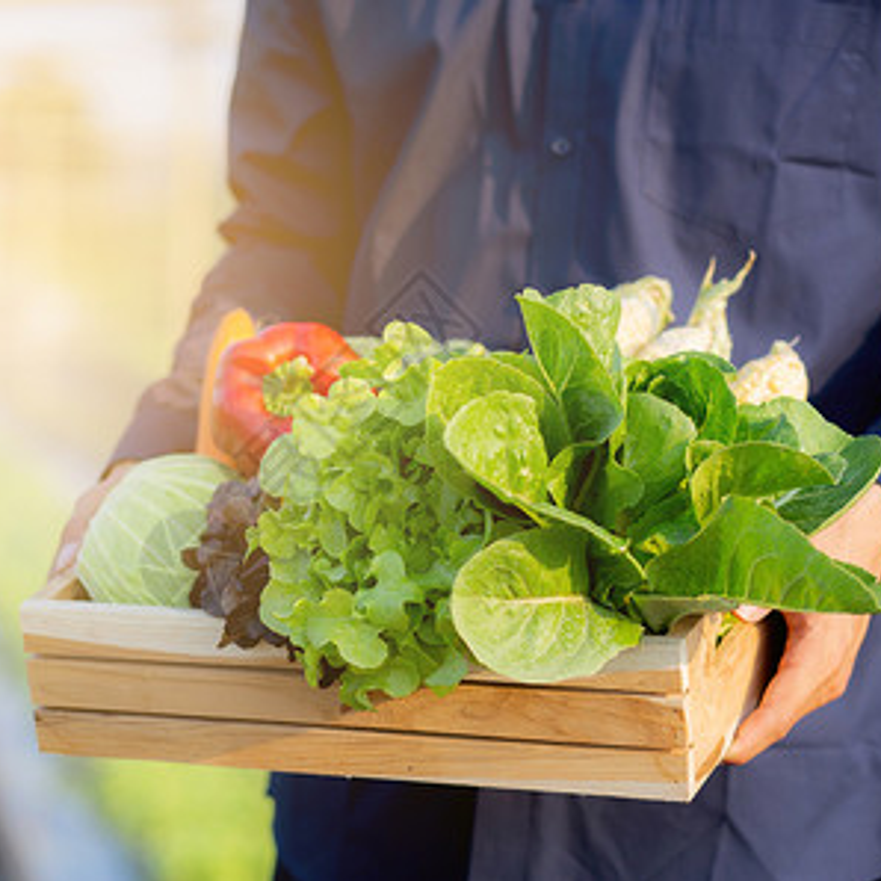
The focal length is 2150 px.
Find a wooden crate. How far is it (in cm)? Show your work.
Location: (400, 737)
Opposite edges: (33, 684), (731, 731)
Size in pixels = sqrt((731 - 33)^2 + (731 - 684)^2) = 700 px
Actual size ≈ 37.5 cm
Depth = focal length * actual size / size in pixels = 2150 * 37.5 / 700 = 115.2 cm
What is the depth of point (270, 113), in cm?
149.4
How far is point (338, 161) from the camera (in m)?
1.505
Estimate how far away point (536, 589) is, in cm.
107.2
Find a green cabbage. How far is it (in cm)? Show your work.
Location: (149, 530)
Opposite edges: (104, 601), (199, 456)
Size in pixels = sqrt((199 - 104)^2 + (601 - 456)^2) = 173 px
Actual size ≈ 10.1 cm
Depth = focal length * actual size / size in pixels = 2150 * 10.1 / 173 = 125.5 cm
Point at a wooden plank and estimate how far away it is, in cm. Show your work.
Location: (205, 643)
Opposite edges: (22, 625), (684, 666)
Size in pixels = sqrt((684 - 22)^2 + (666 - 625)^2) = 663 px
Actual size ≈ 36.5 cm
Depth = focal length * actual size / size in pixels = 2150 * 36.5 / 663 = 118.4 cm
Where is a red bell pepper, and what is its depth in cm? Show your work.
Location: (270, 385)
Opposite edges: (220, 444), (323, 326)
Size in pixels = sqrt((323 - 220)^2 + (444 - 326)^2) = 157 px
Actual size ≈ 9.6 cm
Depth = focal length * actual size / size in pixels = 2150 * 9.6 / 157 = 131.5 cm
